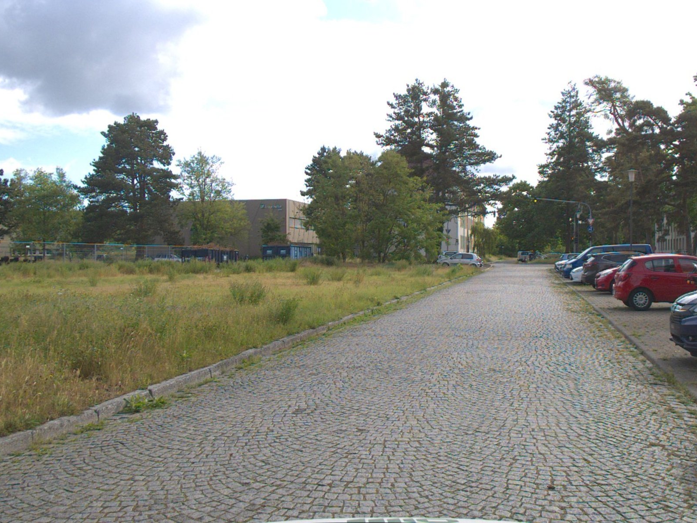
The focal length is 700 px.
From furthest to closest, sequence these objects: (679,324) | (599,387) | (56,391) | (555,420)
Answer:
(679,324)
(599,387)
(56,391)
(555,420)

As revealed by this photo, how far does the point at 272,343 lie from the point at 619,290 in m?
11.7

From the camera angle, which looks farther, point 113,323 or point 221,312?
point 221,312

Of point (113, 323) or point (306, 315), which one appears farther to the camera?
point (306, 315)

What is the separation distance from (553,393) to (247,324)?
624cm

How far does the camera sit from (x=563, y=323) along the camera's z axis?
15262 millimetres

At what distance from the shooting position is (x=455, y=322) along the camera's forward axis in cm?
1538

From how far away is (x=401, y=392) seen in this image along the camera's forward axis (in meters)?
7.85

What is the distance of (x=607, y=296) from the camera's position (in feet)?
82.1

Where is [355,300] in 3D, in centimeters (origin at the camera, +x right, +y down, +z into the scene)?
(20, 107, 1997)

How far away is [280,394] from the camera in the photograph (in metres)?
7.94

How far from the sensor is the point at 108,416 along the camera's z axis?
7.26 meters

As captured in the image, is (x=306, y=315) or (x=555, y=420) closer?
(x=555, y=420)

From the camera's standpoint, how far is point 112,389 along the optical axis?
7.82 m

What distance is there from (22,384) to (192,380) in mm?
2325

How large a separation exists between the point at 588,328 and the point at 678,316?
4.26m

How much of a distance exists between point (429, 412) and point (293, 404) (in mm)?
1444

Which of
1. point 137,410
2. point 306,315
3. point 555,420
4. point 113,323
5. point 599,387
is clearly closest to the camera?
point 555,420

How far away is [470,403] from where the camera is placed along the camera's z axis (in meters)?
7.40

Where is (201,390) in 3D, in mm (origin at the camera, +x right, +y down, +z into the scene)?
(-1794, 1496, 8608)

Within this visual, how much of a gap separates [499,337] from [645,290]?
8.43 m

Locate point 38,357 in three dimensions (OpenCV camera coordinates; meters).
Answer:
(-3.58, 1.05, 8.22)

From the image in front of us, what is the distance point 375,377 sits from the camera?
878cm
